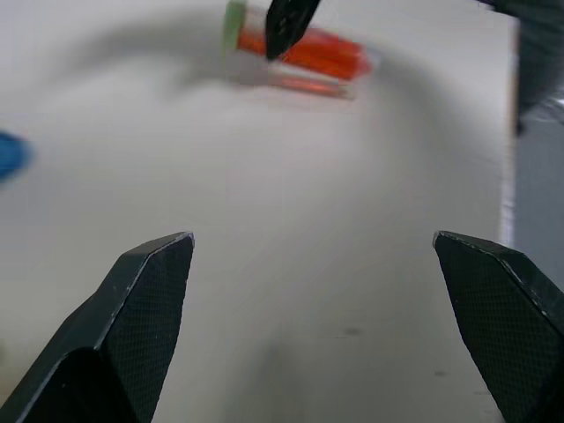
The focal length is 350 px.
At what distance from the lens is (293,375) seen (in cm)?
12.1

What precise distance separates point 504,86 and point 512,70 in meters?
0.04

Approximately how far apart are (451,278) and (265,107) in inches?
6.93

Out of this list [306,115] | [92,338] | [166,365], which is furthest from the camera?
[306,115]

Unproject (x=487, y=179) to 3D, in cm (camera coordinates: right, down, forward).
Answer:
(12.8, -2.1, 21.6)

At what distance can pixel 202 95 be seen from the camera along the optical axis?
23.3 cm

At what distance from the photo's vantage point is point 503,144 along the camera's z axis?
9.75 inches

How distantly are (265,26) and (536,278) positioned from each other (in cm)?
22.8

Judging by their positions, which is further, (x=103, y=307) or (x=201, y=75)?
(x=201, y=75)

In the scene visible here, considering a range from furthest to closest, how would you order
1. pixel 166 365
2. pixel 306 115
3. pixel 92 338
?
1. pixel 306 115
2. pixel 166 365
3. pixel 92 338

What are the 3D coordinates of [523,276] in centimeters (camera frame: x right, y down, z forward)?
(4.7, 1.2, 6.7)

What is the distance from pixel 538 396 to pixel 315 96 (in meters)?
0.23

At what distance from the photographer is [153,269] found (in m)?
0.07

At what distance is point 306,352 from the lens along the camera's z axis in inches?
4.98

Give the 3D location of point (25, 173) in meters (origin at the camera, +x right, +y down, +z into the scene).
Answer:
(-0.129, -0.020, 0.173)

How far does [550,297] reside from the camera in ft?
0.20

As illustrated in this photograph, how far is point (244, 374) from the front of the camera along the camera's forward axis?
116 mm

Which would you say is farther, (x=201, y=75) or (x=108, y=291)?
(x=201, y=75)

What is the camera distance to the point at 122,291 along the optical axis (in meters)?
0.06

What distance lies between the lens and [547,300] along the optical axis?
0.06 metres

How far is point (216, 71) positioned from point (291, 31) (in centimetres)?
6.3

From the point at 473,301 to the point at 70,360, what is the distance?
0.08m

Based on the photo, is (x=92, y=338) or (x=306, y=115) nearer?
(x=92, y=338)
